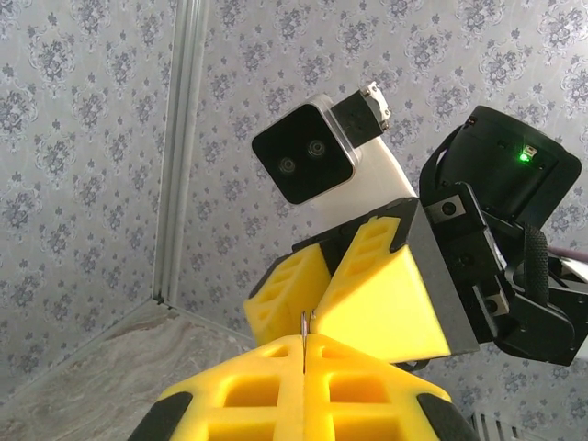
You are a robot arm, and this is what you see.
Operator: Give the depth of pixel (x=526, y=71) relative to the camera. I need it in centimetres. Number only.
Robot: 53.3
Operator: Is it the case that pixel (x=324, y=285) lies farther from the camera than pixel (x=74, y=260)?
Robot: Nope
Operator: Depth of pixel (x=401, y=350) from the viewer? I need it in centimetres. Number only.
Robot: 10.2
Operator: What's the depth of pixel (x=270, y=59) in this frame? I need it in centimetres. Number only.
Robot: 64.5
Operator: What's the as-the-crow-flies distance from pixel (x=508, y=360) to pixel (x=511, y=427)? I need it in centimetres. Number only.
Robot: 14.9
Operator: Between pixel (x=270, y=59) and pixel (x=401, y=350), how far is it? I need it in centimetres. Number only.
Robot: 63.9
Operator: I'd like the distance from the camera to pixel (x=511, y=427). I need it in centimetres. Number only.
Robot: 70.0
